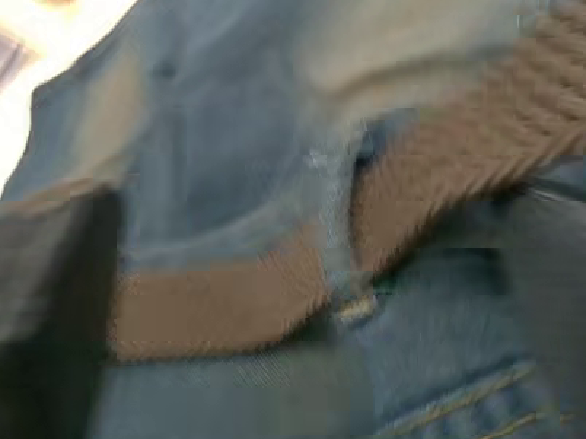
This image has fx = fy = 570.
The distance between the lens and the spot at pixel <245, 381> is 16 centimetres.
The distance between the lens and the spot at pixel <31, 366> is 6 centimetres.
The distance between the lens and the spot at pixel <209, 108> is 29 centimetres.
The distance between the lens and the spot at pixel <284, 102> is 26 centimetres.
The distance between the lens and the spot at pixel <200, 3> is 37 centimetres.
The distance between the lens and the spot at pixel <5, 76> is 70 centimetres.
